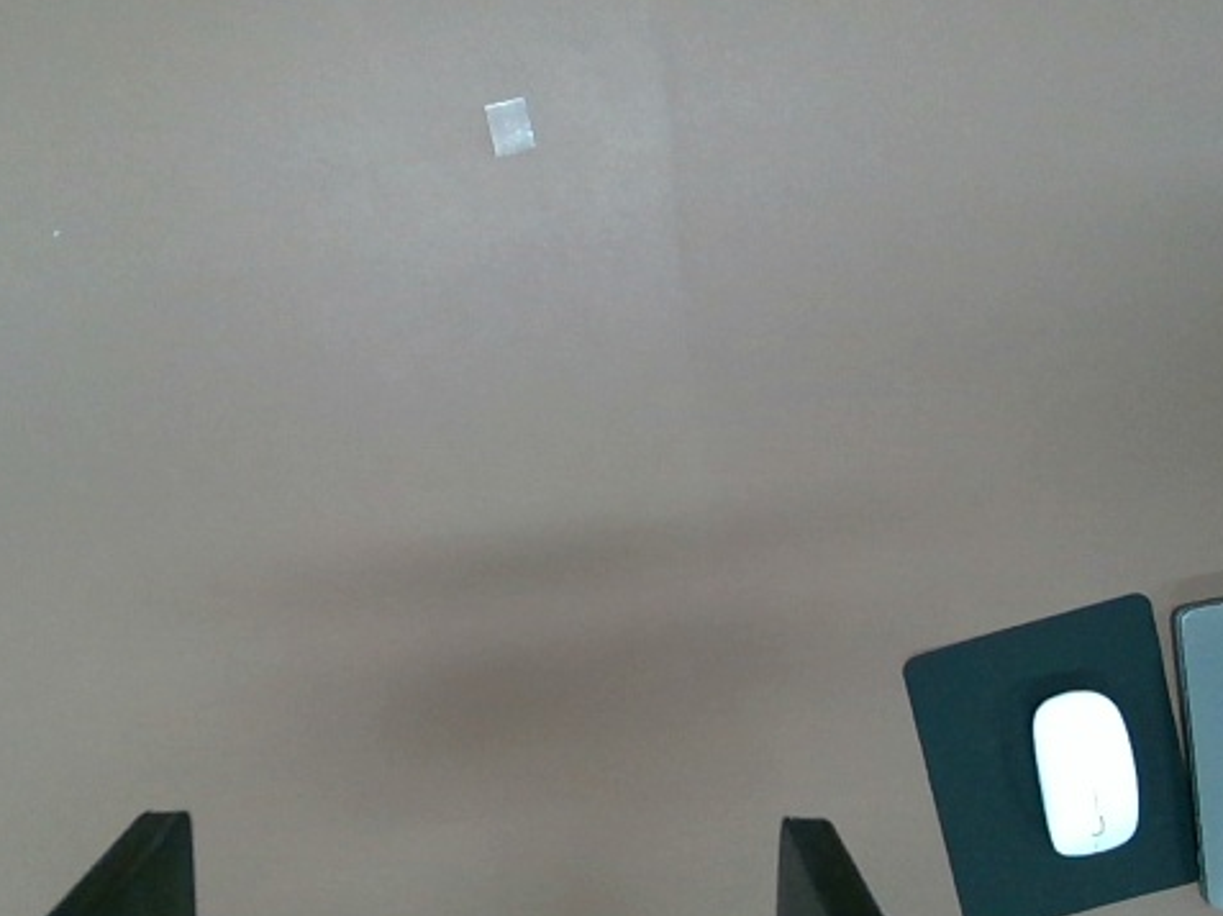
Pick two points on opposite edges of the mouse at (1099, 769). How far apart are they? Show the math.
Real size ~ 5.8 cm
Opposite edges: (1040, 780), (1134, 764)
Size in pixels = sqrt((1134 - 1040)**2 + (780 - 764)**2) = 95 px
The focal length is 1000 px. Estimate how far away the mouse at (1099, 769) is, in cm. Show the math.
Depth = focal length * real size / size in pixels = 1000 * 5.8 / 95 = 61.1 cm
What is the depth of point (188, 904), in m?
0.15
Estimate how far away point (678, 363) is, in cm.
60.4
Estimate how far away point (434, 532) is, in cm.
62.1
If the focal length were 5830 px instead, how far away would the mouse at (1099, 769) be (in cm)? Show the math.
Depth = focal length * real size / size in pixels = 5830 * 5.8 / 95 = 355.9 cm
